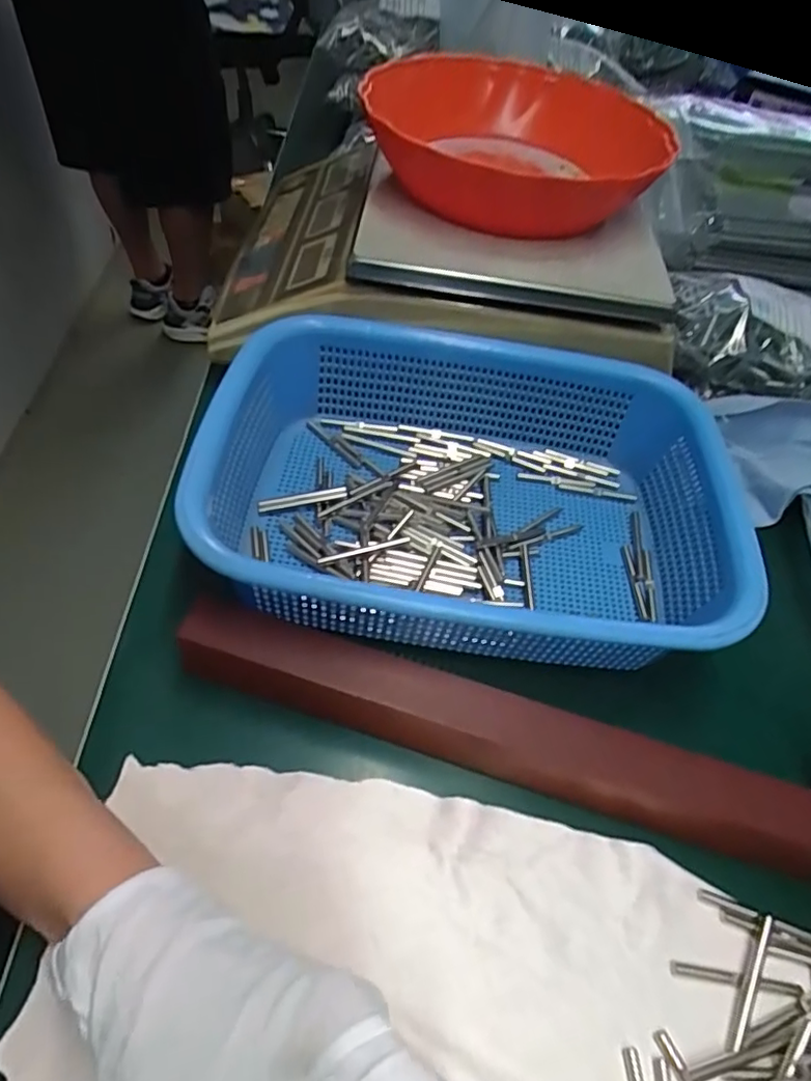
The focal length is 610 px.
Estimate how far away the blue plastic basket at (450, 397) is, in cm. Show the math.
Edges: (177, 481), (768, 573)
True size: about 34.8 cm
Size in the image = sqrt((768 - 177)^2 + (573 - 481)^2) = 598 px
Distance = focal length * true size / size in the image = 610 * 34.8 / 598 = 35.5 cm
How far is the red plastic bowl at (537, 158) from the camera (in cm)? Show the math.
Edges: (358, 99), (678, 151)
True size: about 23.3 cm
Size in the image = sqrt((678 - 358)^2 + (151 - 99)^2) = 324 px
Distance = focal length * true size / size in the image = 610 * 23.3 / 324 = 43.9 cm
